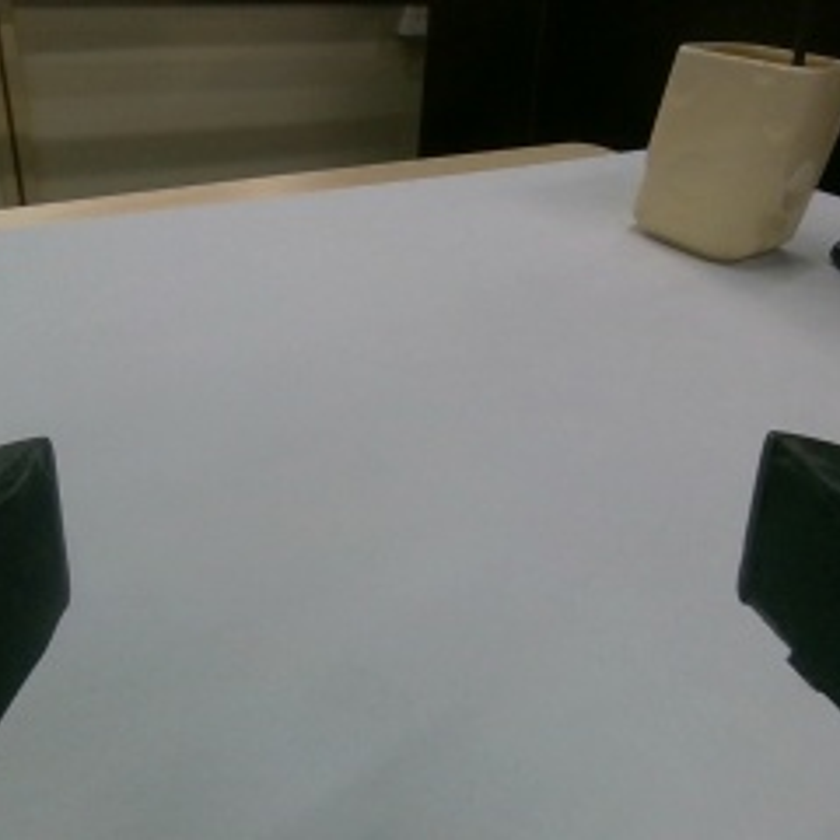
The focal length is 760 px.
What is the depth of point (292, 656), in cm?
19.2
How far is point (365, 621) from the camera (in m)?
0.204
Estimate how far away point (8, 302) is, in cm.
33.8
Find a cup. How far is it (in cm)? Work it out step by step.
Position in the image: (743, 148)
Endpoints: (654, 124), (819, 171)
Apparent size = sqrt((819 - 654)**2 + (171 - 124)**2) = 172 px
Actual size ~ 9.5 cm
Distance from the camera = focal length * actual size / apparent size = 760 * 9.5 / 172 = 42.0 cm
